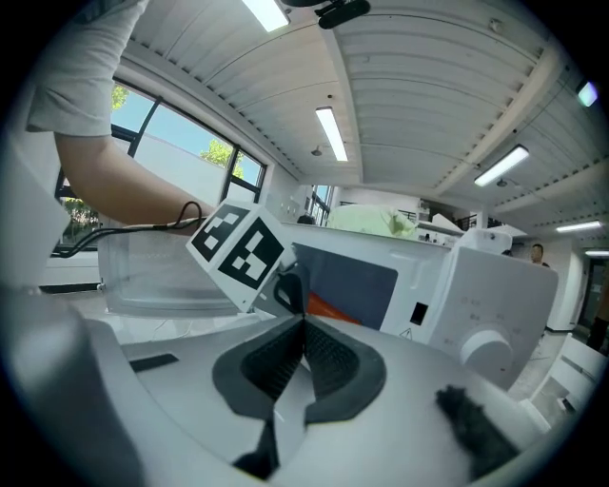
**Question:** What's the straight distance from point (388, 219) over to point (244, 155)?
Options: 7.16 m | 3.28 m | 0.69 m | 1.51 m
**Answer:** 3.28 m

**Question:** Need depth of point (209, 156) from the camera.
Options: 2.07 m | 0.98 m | 4.35 m
**Answer:** 2.07 m

**Question:** Camera-to-point (225, 178) range?
Options: 2.40 m | 1.62 m | 1.10 m
**Answer:** 2.40 m

**Question:** Of point (335, 203) and point (244, 155), which is a longer way from the camera?
Options: point (244, 155) | point (335, 203)
**Answer:** point (335, 203)

